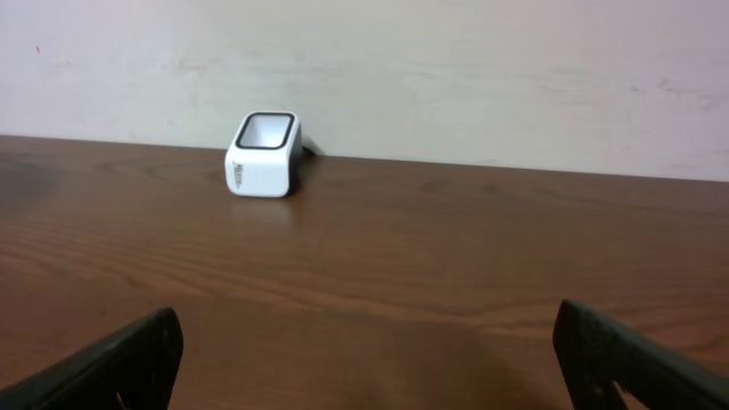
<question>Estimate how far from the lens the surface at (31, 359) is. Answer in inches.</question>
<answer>Approximately 11.1 in.</answer>
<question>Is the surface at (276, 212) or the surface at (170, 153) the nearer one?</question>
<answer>Closer: the surface at (276, 212)</answer>
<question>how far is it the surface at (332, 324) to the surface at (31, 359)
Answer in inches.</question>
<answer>Just about 9.1 in.</answer>
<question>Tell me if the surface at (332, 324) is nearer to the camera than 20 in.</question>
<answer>Yes</answer>
